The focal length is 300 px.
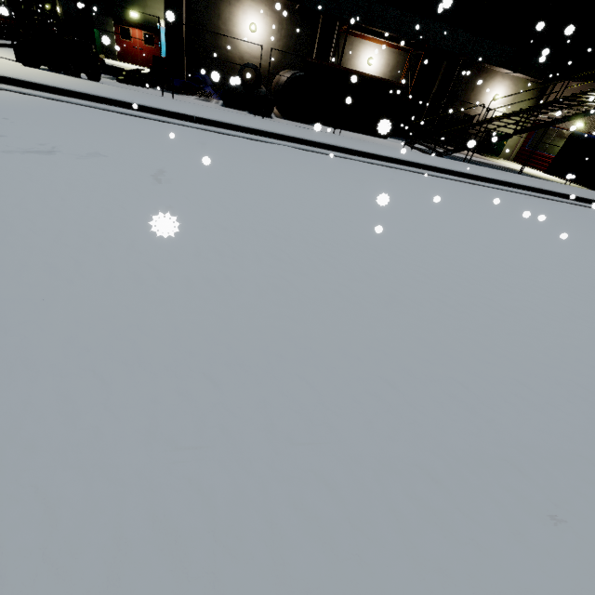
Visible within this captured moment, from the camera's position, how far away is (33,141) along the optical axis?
4.91 meters

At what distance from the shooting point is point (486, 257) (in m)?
4.89

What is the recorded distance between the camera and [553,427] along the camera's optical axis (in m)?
2.22

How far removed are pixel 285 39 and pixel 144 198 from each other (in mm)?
18190

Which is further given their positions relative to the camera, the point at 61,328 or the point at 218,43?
the point at 218,43

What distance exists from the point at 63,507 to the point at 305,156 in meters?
8.83

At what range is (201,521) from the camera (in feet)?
4.41

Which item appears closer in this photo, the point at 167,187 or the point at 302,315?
the point at 302,315

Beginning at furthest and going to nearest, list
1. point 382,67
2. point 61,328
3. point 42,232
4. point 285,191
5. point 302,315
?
point 382,67 > point 285,191 > point 42,232 > point 302,315 > point 61,328

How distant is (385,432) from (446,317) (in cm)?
172

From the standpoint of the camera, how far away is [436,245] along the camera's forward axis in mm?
4805

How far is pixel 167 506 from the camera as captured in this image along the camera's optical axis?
1.37 m

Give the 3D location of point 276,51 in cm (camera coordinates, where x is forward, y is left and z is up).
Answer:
(1683, 118, 1391)

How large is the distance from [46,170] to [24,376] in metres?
3.69

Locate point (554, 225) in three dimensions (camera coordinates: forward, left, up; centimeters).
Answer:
(794, -686, 192)

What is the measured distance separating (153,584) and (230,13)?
71.6ft

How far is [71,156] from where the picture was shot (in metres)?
4.66

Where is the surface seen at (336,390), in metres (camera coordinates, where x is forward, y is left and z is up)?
(2.09, -0.27, -0.65)

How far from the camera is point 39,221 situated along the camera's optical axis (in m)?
3.02

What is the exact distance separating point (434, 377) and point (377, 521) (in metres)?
1.22

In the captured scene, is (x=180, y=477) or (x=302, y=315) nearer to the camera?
(x=180, y=477)

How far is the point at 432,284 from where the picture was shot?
368 cm

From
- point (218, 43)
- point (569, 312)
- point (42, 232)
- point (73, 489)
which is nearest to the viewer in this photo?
point (73, 489)
